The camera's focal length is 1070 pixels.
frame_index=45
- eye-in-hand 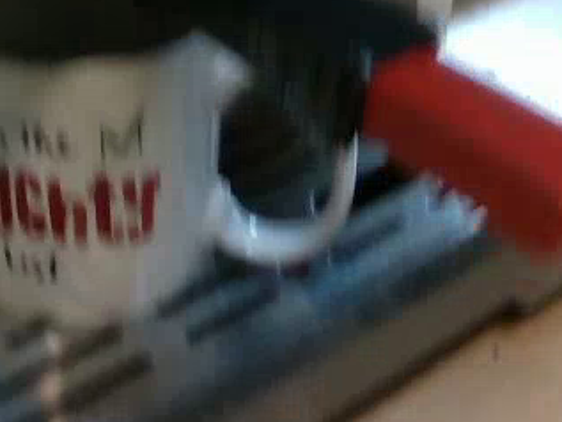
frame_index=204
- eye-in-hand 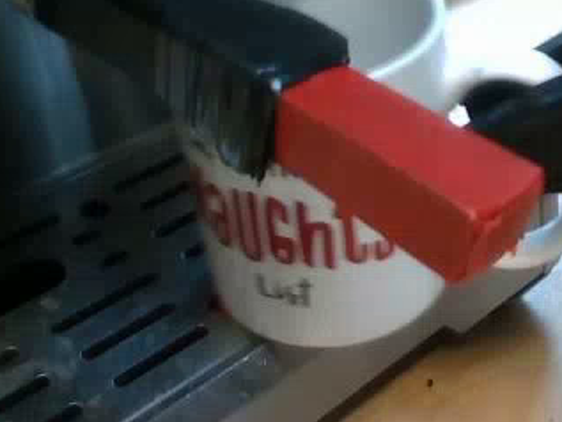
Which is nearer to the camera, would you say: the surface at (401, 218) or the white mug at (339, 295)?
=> The surface at (401, 218) and the white mug at (339, 295) differ in depth, and the closer of them is the surface at (401, 218).
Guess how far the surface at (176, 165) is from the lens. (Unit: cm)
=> The surface at (176, 165) appears at a camera distance of 41.6cm.
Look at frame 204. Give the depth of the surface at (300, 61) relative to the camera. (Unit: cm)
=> The z-distance from the camera to the surface at (300, 61) is 19.5cm.
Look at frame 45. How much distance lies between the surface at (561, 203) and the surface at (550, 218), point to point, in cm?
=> A straight line from the surface at (561, 203) to the surface at (550, 218) would be 0.3cm long.
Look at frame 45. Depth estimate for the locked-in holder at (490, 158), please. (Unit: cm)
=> The distance from the camera to the locked-in holder at (490, 158) is 17.7cm.
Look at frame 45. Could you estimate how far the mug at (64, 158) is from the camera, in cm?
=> The distance from the camera to the mug at (64, 158) comes out to 29.3cm.
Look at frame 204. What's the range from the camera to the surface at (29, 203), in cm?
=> The z-distance from the camera to the surface at (29, 203) is 39.0cm.
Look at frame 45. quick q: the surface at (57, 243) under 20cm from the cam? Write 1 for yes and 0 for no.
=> 0
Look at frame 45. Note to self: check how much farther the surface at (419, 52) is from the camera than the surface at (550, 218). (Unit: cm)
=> Seen from the camera, the surface at (419, 52) lies further off than the surface at (550, 218) by about 2.8cm.
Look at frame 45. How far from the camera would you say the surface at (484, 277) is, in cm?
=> Measured from the camera, the surface at (484, 277) is 38.0cm away.
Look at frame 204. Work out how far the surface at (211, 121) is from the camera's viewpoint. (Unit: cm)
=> The estimated depth of the surface at (211, 121) from the camera is 20.1cm.
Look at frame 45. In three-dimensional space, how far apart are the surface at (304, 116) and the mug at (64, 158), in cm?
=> Straight-line distance, the surface at (304, 116) to the mug at (64, 158): 10.7cm.
